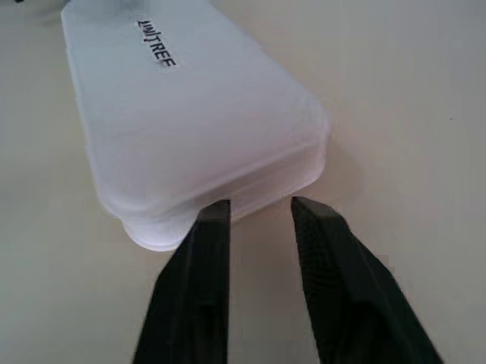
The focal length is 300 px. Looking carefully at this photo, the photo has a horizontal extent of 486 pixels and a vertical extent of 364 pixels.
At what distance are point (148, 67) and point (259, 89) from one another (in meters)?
0.052

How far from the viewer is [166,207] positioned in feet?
0.292

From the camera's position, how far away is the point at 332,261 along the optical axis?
6.5cm

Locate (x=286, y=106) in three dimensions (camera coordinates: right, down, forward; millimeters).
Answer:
(17, -27, 109)

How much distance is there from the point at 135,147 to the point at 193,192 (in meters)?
0.027

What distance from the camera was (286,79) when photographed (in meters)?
0.119

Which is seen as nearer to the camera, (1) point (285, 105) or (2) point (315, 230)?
(2) point (315, 230)

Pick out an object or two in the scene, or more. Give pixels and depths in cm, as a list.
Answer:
- box (191, 113): 10.8 cm

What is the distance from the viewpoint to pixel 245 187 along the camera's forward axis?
0.101 meters

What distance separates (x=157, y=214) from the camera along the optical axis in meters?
0.090

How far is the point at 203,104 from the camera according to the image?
0.111m

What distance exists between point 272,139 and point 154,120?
0.138 ft

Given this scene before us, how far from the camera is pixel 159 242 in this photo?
0.344ft

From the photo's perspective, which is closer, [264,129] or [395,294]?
[395,294]

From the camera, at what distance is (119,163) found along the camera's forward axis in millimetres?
95

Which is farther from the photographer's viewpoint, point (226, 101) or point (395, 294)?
point (226, 101)

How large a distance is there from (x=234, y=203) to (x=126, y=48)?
0.094m

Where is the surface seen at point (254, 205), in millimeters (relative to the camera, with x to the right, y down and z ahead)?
(6, 9, 116)
